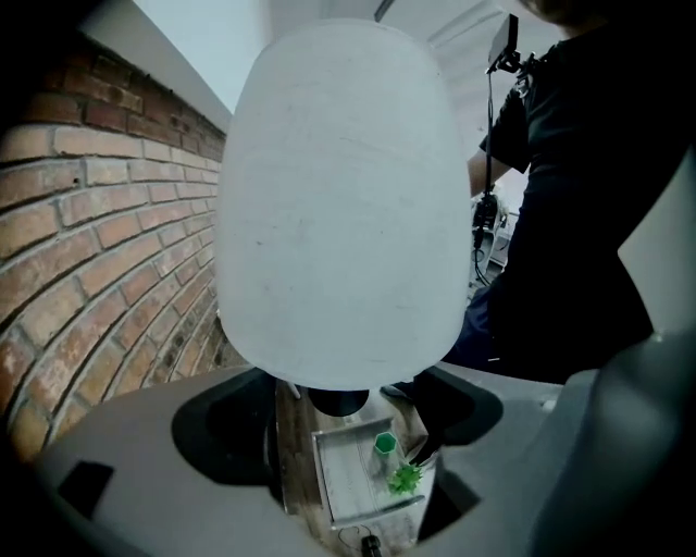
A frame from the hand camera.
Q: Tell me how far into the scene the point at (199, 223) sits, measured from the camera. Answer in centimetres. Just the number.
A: 46.1
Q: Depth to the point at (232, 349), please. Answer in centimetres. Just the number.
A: 57.2
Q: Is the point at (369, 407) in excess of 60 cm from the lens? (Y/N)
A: Y
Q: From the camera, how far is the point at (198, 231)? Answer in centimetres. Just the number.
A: 45.6
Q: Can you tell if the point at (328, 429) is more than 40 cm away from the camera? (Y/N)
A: Y
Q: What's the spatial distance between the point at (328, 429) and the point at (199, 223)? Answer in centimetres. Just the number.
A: 115.8
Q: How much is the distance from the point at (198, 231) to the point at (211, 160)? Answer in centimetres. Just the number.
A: 35.8
